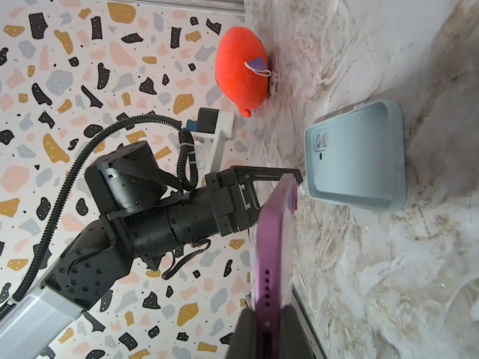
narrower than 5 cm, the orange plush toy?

no

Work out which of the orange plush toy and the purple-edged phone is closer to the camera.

the purple-edged phone

